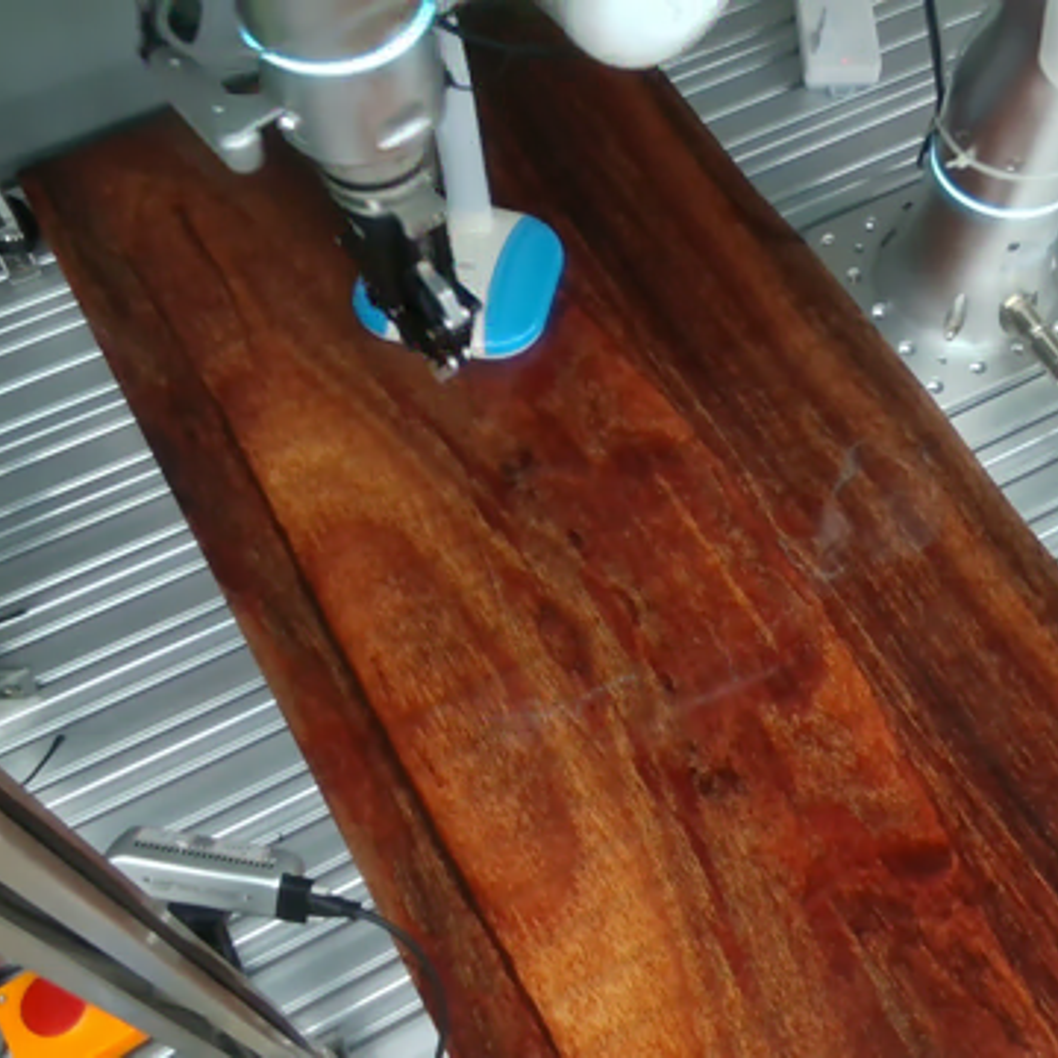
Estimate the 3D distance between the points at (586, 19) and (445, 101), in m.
0.165
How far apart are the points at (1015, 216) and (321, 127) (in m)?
0.581
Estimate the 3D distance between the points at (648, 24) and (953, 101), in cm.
47.5
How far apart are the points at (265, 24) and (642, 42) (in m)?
0.190
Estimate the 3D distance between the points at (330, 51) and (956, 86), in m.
0.539
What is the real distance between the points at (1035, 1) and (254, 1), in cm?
51.7
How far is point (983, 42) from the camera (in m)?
0.990
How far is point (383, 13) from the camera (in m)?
0.677
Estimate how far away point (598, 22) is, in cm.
62.9
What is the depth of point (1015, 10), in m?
0.931
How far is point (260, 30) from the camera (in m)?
0.682
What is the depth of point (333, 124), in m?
0.728
